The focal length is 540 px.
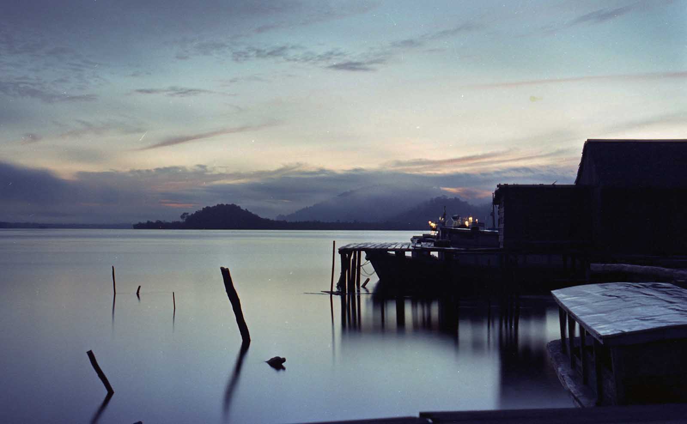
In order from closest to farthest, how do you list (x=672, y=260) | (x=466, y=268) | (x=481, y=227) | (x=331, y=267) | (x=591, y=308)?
(x=591, y=308) < (x=672, y=260) < (x=466, y=268) < (x=481, y=227) < (x=331, y=267)

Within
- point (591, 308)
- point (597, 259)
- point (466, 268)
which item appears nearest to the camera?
point (591, 308)

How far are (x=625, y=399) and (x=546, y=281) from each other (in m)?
33.0

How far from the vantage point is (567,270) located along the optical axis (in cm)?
3712

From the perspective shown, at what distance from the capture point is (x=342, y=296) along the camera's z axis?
38719 mm

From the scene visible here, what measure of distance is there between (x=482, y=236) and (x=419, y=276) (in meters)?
6.77

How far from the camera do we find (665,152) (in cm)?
2633

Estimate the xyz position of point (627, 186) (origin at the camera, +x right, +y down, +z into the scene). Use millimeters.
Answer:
(13437, -1187, 25562)

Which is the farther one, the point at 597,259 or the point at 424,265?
the point at 424,265

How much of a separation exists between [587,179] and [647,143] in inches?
126

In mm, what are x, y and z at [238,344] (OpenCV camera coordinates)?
(-4771, 6020, 24594)

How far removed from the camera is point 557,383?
693 inches

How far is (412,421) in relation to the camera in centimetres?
687

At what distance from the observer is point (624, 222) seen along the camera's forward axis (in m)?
26.0

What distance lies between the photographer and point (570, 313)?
970cm

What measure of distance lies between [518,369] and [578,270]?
20701 mm

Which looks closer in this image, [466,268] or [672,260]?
[672,260]

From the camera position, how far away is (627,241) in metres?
26.1

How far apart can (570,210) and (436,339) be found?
9.58 metres

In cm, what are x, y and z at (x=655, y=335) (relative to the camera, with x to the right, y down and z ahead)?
(418, 166, 725)

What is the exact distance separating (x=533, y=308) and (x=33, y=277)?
51.9 m

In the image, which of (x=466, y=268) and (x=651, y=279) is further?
(x=466, y=268)

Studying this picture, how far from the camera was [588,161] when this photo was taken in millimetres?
27219
